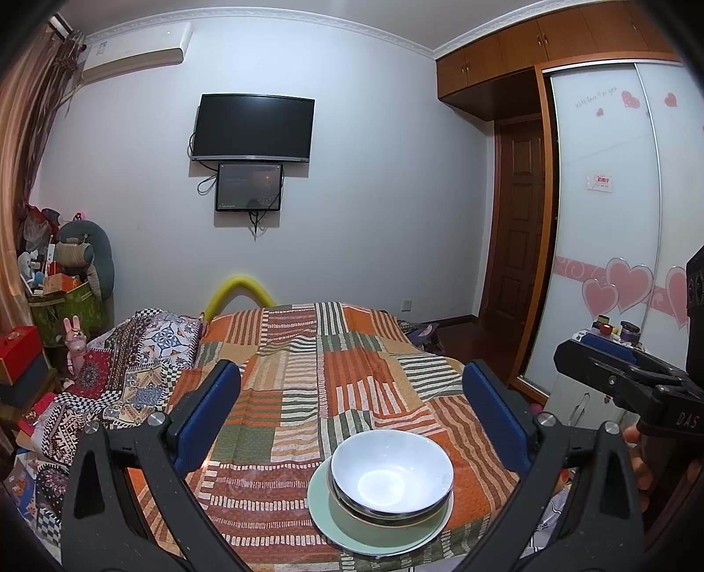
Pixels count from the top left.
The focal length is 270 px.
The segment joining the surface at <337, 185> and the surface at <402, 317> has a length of 1.16 m.
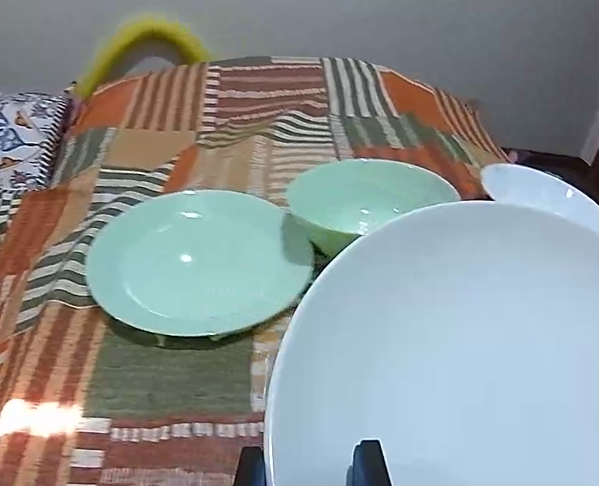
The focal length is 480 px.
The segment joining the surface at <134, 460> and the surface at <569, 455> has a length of 0.22 m.
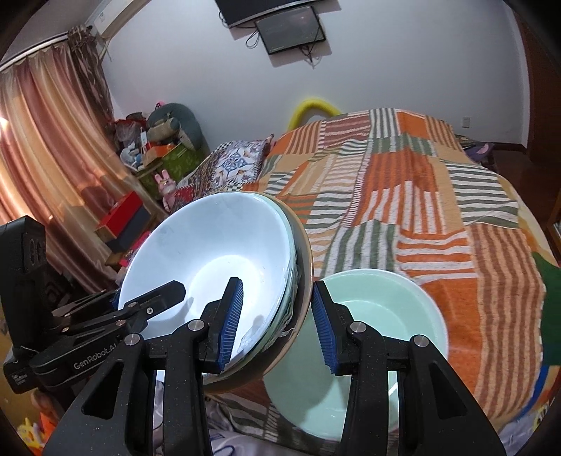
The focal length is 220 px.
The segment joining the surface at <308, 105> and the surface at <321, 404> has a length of 1.58 m.
